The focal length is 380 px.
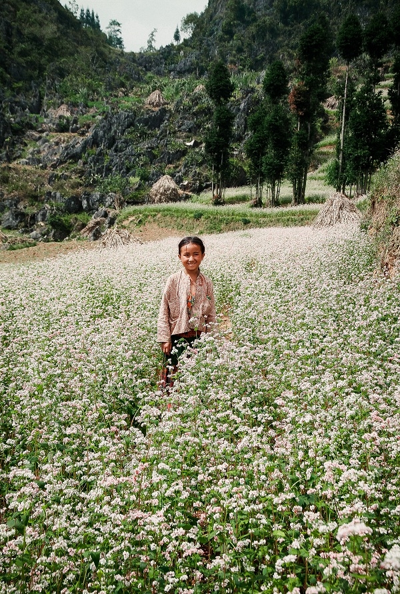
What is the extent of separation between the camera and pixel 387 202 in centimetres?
1090

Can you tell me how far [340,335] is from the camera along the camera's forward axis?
616 cm

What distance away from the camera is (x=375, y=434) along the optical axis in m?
3.11

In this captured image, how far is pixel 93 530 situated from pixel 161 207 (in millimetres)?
35700

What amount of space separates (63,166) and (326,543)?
2645 inches

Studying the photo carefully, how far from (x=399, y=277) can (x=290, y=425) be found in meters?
5.75

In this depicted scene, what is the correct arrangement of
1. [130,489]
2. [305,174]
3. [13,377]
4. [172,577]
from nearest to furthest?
[172,577] < [130,489] < [13,377] < [305,174]

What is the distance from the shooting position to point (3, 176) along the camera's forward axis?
179 feet

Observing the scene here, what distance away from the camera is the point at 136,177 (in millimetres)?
56750

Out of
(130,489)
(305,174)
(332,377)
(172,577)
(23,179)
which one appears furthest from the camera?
(23,179)

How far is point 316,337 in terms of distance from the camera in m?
6.05

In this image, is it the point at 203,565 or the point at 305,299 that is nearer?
the point at 203,565

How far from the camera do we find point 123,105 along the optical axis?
75.8 m

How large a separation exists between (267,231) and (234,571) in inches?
895

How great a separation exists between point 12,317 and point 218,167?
3788 cm

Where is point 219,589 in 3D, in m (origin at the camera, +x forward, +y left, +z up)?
(2.38, -0.12, -1.84)

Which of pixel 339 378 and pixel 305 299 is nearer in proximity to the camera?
pixel 339 378

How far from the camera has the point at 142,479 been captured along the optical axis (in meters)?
3.19

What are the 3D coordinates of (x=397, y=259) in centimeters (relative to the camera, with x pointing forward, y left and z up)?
(902, -468, 89)

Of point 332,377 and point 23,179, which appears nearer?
point 332,377

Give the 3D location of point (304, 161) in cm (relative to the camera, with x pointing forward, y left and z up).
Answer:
(3459, -951, 1233)

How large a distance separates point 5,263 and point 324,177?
139 ft

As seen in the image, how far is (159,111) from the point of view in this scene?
68500mm
